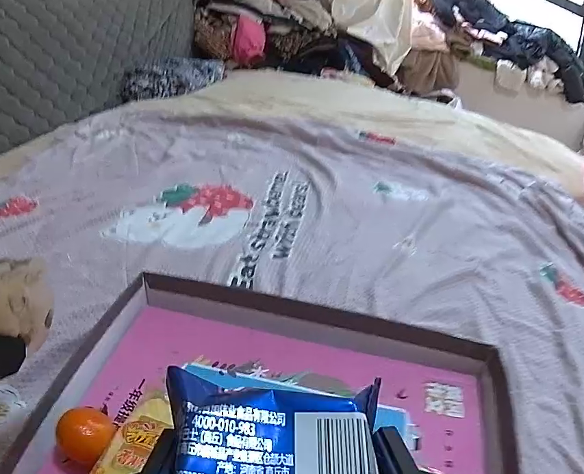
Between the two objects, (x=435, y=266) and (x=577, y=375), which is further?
(x=435, y=266)

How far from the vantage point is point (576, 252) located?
50.2 centimetres

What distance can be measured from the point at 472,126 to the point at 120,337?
1.171 meters

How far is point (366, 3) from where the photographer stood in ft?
6.601

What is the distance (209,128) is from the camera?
2.497ft

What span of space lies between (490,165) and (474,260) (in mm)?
433

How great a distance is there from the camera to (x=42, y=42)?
799mm

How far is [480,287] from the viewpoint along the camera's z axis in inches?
16.12

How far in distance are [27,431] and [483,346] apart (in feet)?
1.085

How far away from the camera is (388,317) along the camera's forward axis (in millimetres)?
364

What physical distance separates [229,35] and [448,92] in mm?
1244

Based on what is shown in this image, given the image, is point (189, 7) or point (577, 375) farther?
point (189, 7)

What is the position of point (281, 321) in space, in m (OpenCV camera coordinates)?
(-0.008, 0.066, 0.327)

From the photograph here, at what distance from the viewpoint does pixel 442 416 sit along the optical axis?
10.53 inches

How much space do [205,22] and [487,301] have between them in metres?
1.626

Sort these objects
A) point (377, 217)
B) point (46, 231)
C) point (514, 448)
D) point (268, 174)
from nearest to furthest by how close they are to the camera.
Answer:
1. point (514, 448)
2. point (46, 231)
3. point (377, 217)
4. point (268, 174)

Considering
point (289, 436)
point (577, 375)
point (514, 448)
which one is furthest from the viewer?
point (577, 375)

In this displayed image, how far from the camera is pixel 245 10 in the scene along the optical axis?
161.4cm

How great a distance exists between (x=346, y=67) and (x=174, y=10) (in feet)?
2.565

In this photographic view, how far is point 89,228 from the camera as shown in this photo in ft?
1.441

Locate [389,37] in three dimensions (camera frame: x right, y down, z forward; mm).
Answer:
(517, -1100, 2057)

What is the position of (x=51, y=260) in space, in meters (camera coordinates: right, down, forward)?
(-0.247, 0.014, 0.384)

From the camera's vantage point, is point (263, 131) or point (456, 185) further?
point (263, 131)
